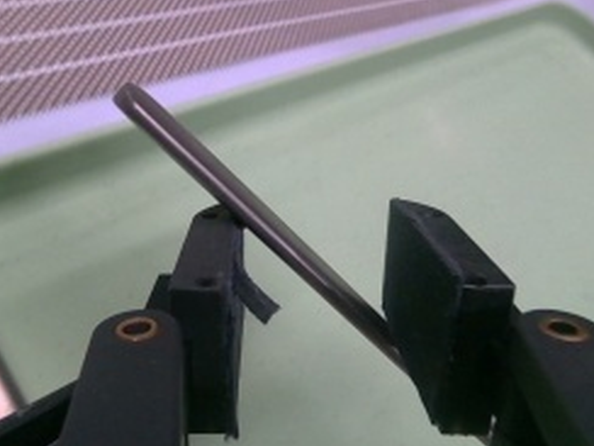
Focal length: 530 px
How far off is the surface at (266, 279) from whoever took this picture (centimeters)? 13.8 cm.
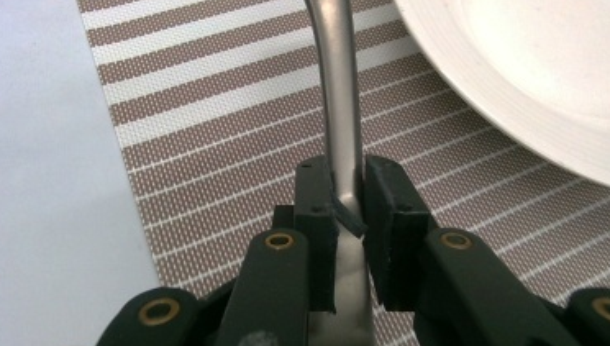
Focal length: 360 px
How far off is the surface at (556, 245) from whoever took this picture (centimeters)? 14.8 cm.
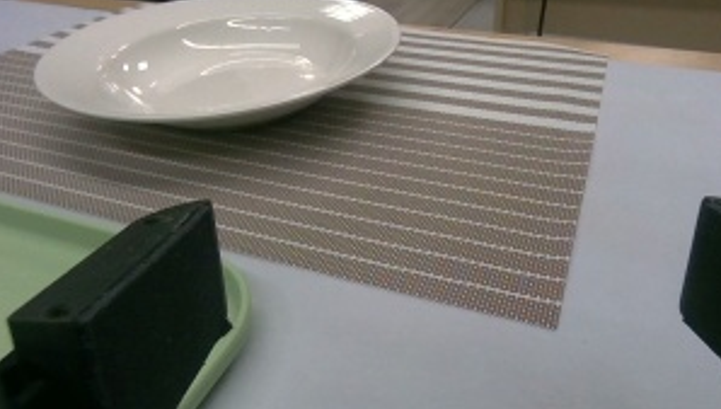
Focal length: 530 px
How far off is the surface at (480, 265) from whoever took this picture (centimeters)? 21.0 cm.
